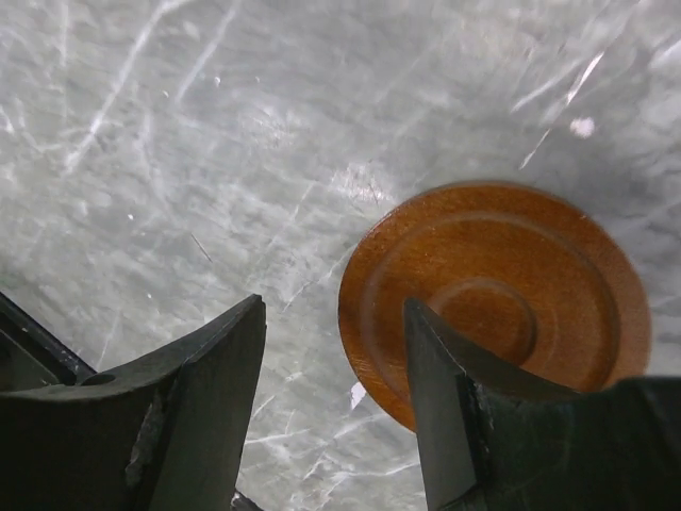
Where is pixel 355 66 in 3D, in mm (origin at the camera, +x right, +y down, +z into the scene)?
(3, -70, 155)

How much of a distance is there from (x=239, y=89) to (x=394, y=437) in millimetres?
170

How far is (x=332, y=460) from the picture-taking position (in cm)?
21.4

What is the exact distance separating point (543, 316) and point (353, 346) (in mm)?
74

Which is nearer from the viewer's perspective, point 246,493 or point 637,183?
point 637,183

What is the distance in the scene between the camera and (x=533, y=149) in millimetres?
142

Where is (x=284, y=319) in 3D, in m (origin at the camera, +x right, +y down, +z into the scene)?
(-0.031, 0.032, 0.200)

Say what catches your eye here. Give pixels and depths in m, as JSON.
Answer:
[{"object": "brown coaster", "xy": [496, 289], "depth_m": 0.149}]

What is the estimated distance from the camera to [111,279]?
0.238 m

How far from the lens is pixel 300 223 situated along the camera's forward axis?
182mm

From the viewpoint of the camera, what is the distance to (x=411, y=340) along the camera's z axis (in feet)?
0.420

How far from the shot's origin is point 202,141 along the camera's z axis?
189 millimetres

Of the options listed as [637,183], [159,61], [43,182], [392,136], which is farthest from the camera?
[43,182]

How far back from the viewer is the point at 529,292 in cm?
14.6

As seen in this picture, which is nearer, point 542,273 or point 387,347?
point 542,273

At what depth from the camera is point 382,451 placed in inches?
7.90

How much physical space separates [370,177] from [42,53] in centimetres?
18.5

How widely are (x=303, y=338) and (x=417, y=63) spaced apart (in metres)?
0.127
